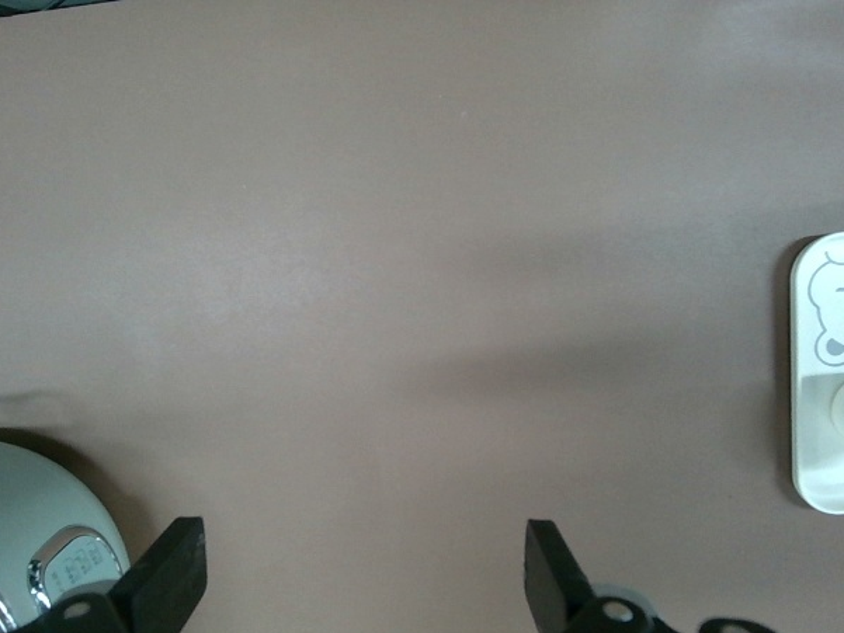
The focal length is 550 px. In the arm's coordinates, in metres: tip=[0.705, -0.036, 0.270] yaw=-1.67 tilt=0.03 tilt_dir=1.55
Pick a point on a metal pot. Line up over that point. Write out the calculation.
Metal pot: at (9, 541)
Going straight down, the gripper lands at: (395, 389)
Offset right in the picture ≈ -0.249 m
Offset up in the picture ≈ -0.078 m
Picture right, in the arm's axes = (cos(yaw), sin(yaw)) = (cos(-1.67), sin(-1.67)) = (-0.099, -0.995)
Picture up, in the arm's axes = (-sin(yaw), cos(yaw)) = (0.995, -0.099)
Move = offset right * picture right + offset up * picture up = -0.249 * (-0.099, -0.995) + (-0.078) * (0.995, -0.099) = (-0.053, 0.255) m
Target = tip + move = (0.705, -0.036) + (-0.053, 0.255) = (0.652, 0.219) m
Length of the move = sqrt((-0.053)^2 + 0.255^2) = 0.260 m
Already lined up (within 0.02 m)? 0.260 >= 0.02, so no
